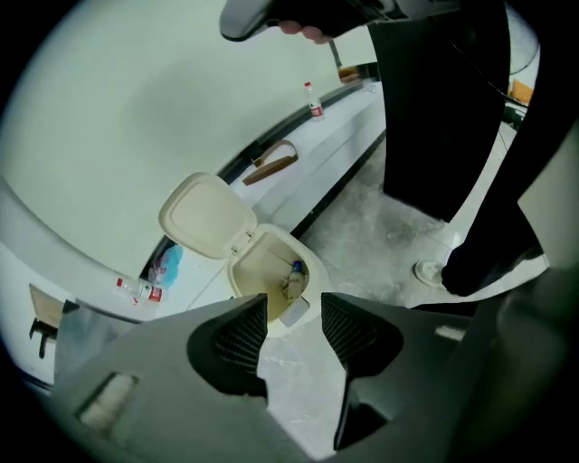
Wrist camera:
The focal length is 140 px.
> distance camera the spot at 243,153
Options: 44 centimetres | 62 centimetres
62 centimetres
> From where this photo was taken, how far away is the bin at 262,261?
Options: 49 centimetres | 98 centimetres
49 centimetres
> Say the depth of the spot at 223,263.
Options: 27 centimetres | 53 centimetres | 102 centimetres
53 centimetres
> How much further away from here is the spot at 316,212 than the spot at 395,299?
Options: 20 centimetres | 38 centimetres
38 centimetres
